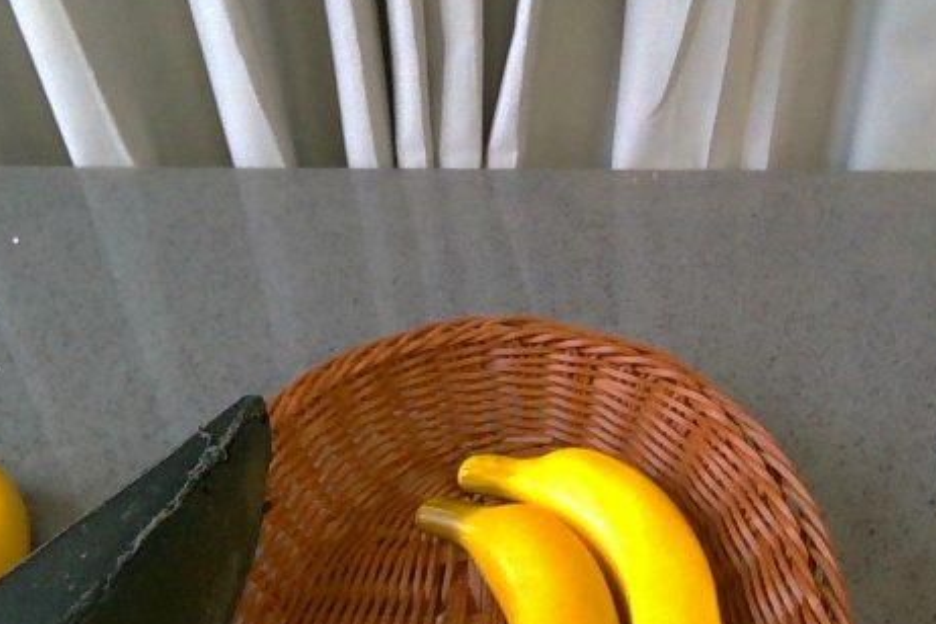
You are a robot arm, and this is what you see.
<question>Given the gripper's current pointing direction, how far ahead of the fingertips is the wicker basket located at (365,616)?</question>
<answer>Roughly 12.1 centimeters</answer>
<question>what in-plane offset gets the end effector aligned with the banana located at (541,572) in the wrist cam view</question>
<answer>Left by 0.7 centimeters and down by 17.6 centimeters</answer>
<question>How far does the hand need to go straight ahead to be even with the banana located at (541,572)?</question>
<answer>Roughly 11.4 centimeters</answer>
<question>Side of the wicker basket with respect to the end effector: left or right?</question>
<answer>Left</answer>
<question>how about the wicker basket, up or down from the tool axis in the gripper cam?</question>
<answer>Down</answer>
